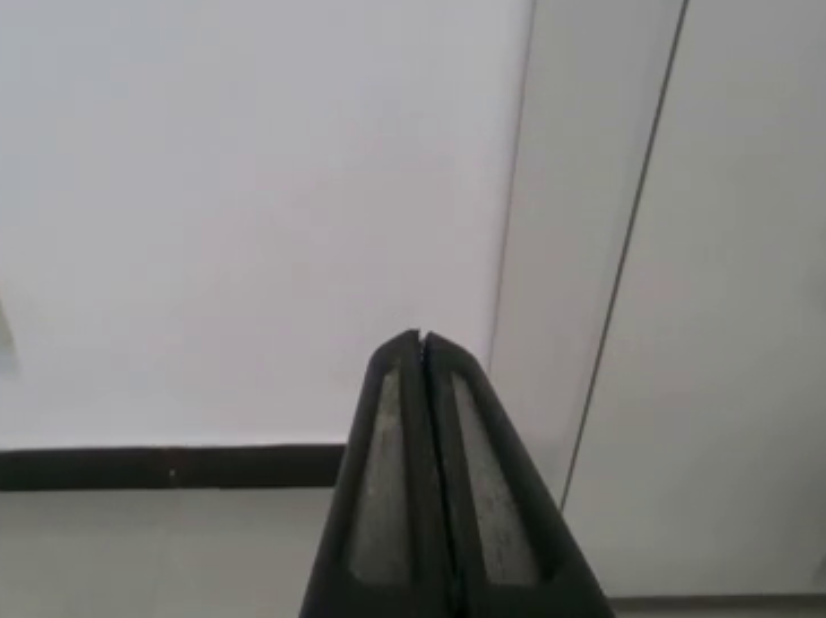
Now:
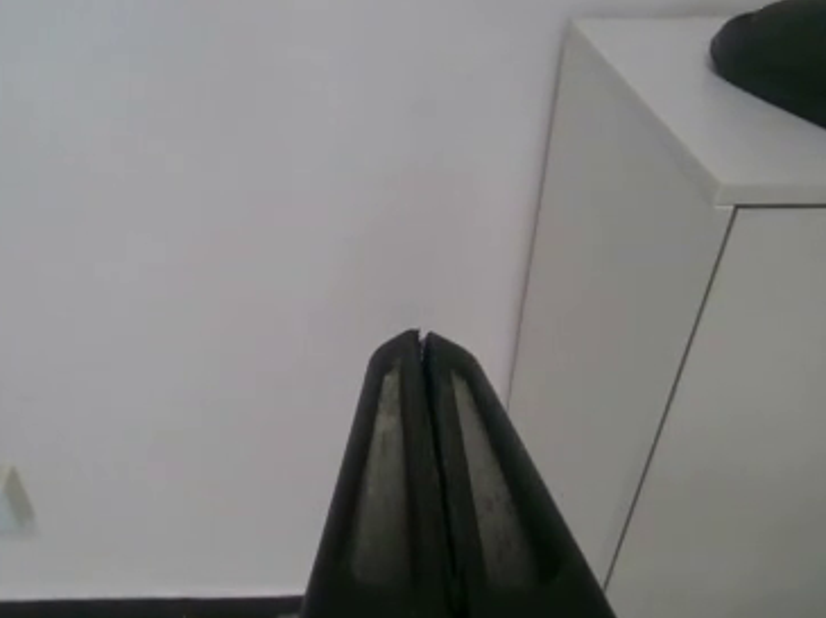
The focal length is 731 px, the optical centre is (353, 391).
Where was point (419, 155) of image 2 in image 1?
out of view
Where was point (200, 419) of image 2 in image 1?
[185, 216]
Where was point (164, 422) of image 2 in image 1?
[147, 220]
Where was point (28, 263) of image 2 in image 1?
[1, 18]
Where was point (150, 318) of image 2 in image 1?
[130, 86]
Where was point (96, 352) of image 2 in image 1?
[74, 130]
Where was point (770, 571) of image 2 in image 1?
[798, 240]
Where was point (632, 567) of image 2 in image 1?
[645, 223]
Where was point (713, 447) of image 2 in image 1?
[730, 23]
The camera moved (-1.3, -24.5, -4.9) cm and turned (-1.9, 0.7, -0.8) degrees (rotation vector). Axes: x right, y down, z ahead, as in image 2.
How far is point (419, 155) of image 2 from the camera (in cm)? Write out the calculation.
Match in image 1: out of view, so can't triangulate
Estimated depth ≈ 63.9 cm
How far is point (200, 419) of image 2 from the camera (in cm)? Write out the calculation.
Match in image 1: (185, 216)
Lens distortion: small
With the camera's turn undone = (185, 216) rotated by (1.9, -0.7, 0.8) degrees = (177, 187)
Parallax in y = 187 − 419 = -232 px
Pixels from centre = 187 − 391 = -204 px
Depth = (focal length × move down − pixels from centre × move ahead) / parallax = (731 × (-24.5) − (-204) × (-4.9)) / (-232) = (-17909.5 − 999.6) / (-232) = -18909.1 / (-232) = 81.5 cm
